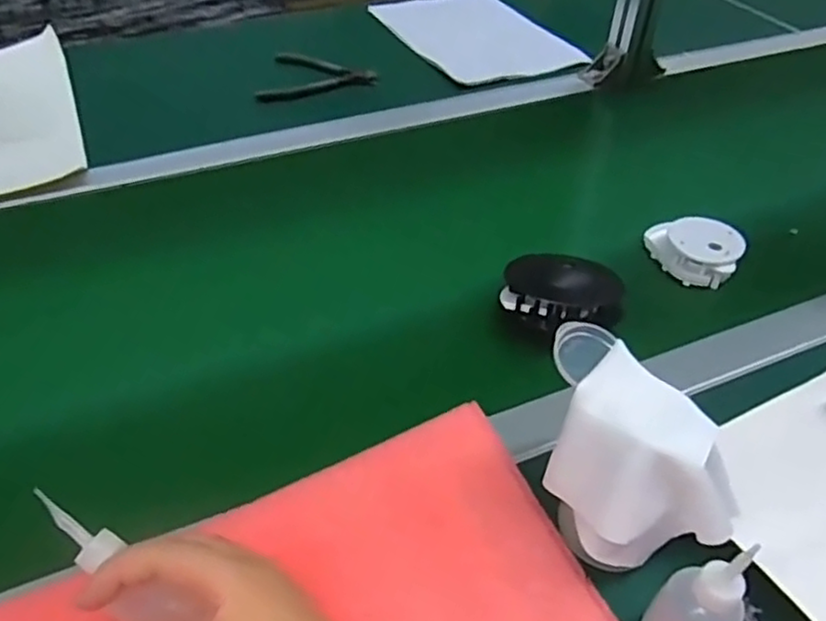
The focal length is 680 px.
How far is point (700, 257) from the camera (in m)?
0.583
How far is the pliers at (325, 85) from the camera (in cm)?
86.2
